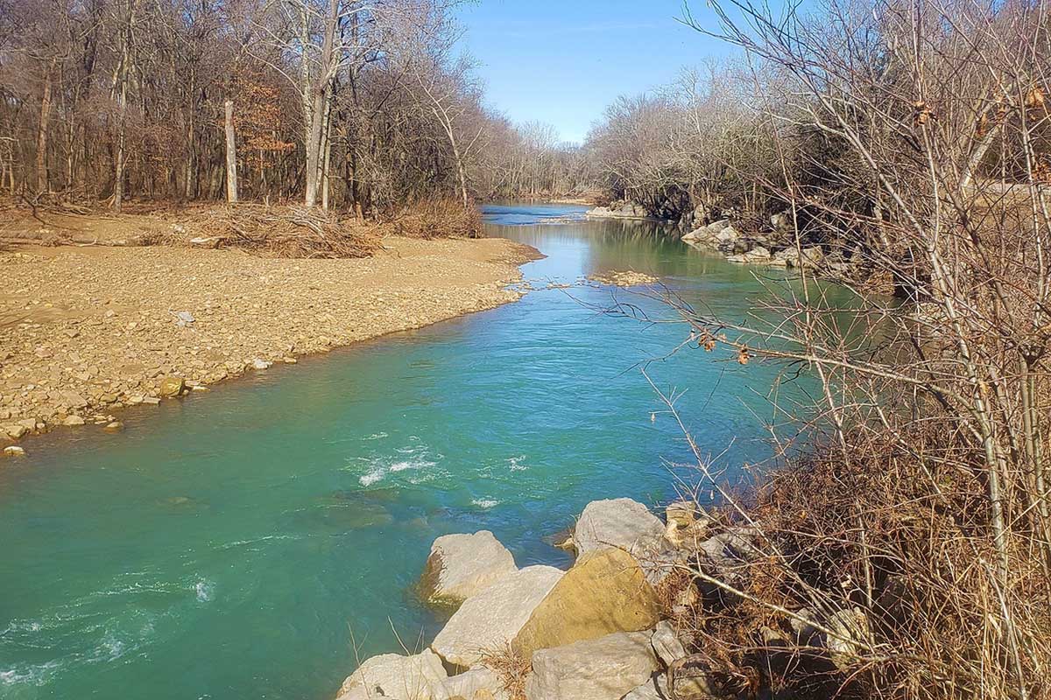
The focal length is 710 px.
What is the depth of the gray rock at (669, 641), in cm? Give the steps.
Edges: (657, 623), (678, 660)
Real span ≈ 23.6 cm
Span in pixels = √((678 − 657)² + (660 − 623)²) = 43 px
Depth = focal length × real span ÷ span in pixels = 710 × 23.6 ÷ 43 = 389.7 cm
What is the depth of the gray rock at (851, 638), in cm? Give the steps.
Edges: (844, 609), (844, 669)
Real span ≈ 27.3 cm
Span in pixels = 669 − 609 = 60 px
Depth = focal length × real span ÷ span in pixels = 710 × 27.3 ÷ 60 = 323.1 cm
